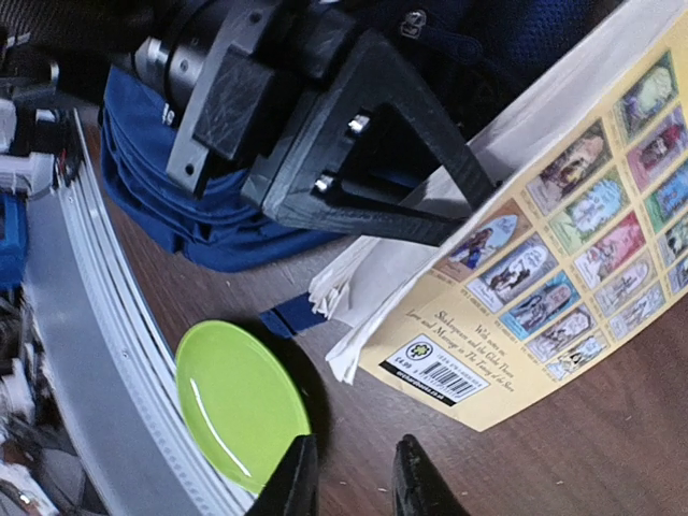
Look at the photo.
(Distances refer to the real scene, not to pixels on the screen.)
| straight-line distance the point at (148, 27) to the point at (151, 484) | 0.517 meters |
| the point at (269, 255) depth value | 0.228 meters |
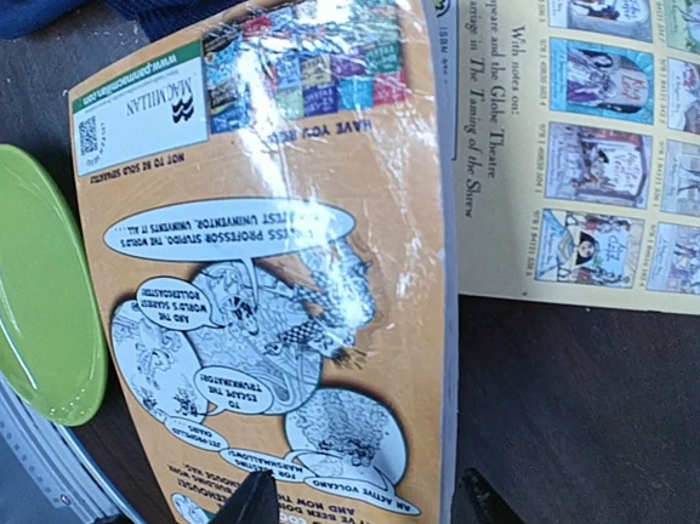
| straight-line distance the point at (358, 387) to the point at (646, 151) | 0.101 meters |
| the point at (358, 387) depth value | 0.100 meters |
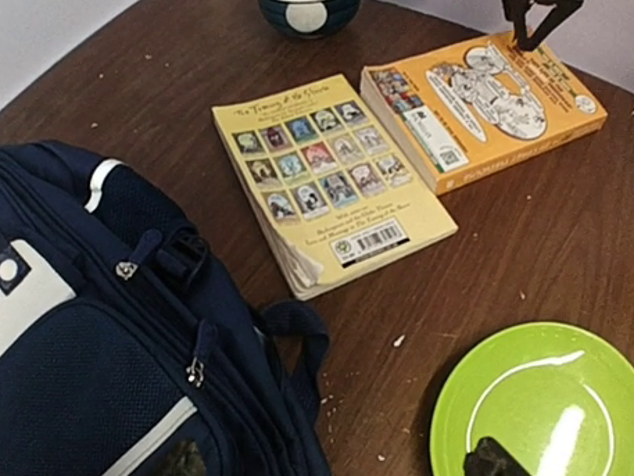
| straight-line distance the point at (422, 92) to the point at (629, 63) | 0.302 meters |
| the point at (573, 143) depth value | 0.376 meters |
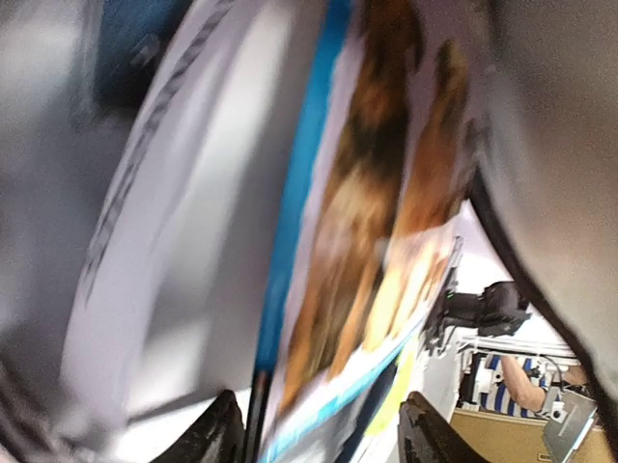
| straight-line distance the point at (492, 394) to the point at (489, 375) | 0.130 meters |
| the point at (514, 305) depth value | 0.446 meters |
